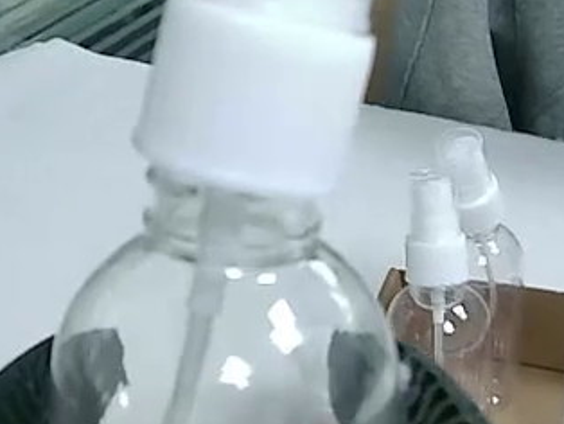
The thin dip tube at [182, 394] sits 0.091 metres from the camera.
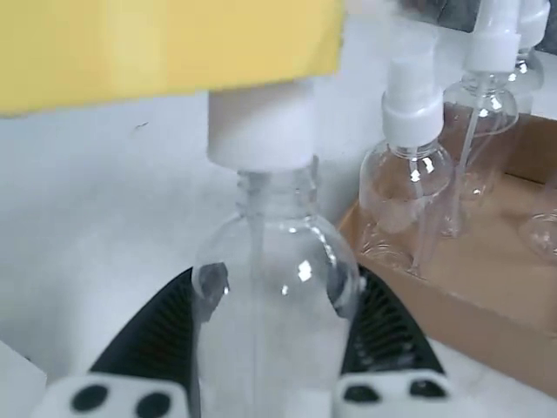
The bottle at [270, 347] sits 0.099 metres from the camera.
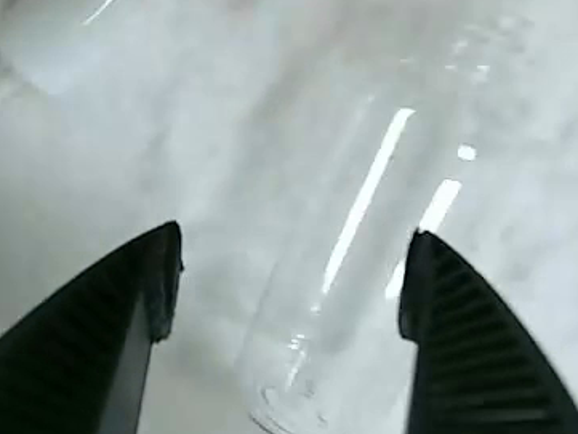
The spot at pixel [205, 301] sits 0.212 metres from the camera.
